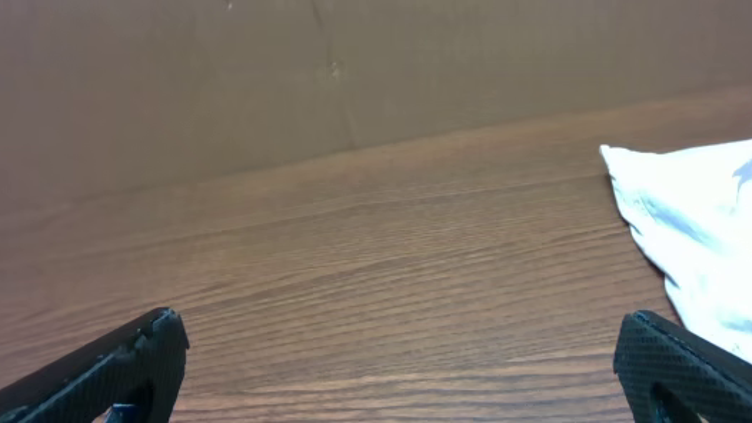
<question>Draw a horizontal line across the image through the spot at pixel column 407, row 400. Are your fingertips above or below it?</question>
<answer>Above</answer>
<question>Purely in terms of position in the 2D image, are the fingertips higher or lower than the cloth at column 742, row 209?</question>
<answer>Lower</answer>
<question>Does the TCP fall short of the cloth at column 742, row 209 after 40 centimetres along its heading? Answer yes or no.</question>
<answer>No</answer>
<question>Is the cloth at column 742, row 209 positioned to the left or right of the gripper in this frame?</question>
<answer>Right</answer>
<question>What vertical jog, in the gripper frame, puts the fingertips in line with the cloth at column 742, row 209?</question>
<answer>Down by 10.9 centimetres</answer>
